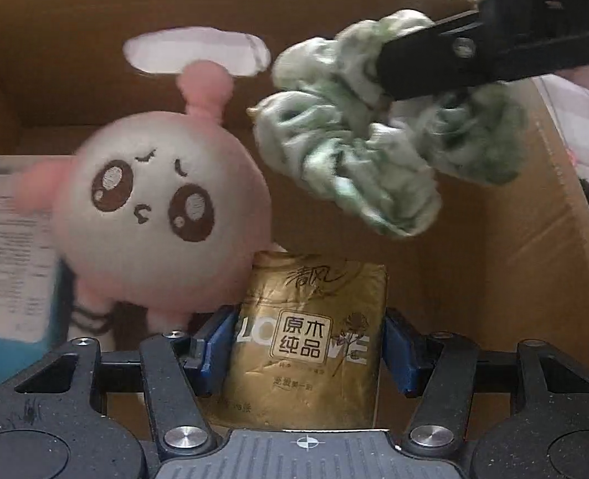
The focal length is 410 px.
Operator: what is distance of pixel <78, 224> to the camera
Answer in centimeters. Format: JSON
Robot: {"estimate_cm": 14.3}
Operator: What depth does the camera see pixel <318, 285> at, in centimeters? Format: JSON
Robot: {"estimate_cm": 12.8}
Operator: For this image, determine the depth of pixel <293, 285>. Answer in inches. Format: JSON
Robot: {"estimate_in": 5.1}
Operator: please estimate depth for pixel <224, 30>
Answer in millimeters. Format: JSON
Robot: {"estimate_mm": 187}
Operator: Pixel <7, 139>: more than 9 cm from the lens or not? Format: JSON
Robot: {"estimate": true}
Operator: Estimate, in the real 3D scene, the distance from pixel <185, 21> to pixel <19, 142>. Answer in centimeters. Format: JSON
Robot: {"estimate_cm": 14.0}
